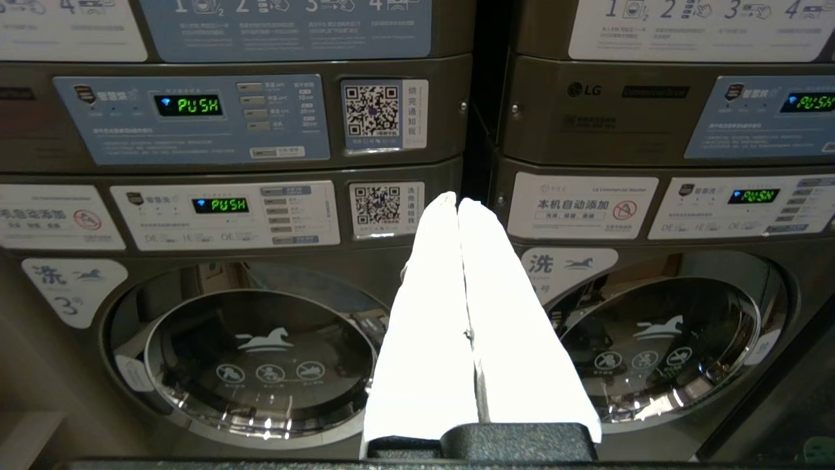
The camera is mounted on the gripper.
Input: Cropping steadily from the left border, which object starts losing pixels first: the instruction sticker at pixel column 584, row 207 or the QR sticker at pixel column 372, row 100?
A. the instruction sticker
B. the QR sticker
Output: B
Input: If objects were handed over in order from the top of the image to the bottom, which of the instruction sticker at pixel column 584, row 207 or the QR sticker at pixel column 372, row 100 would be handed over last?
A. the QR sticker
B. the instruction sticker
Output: B
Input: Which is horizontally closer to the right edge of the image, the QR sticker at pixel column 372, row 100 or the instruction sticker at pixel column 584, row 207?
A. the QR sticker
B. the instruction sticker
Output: B
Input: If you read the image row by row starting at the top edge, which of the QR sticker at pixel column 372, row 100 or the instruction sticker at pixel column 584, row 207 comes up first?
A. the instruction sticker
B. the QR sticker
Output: B
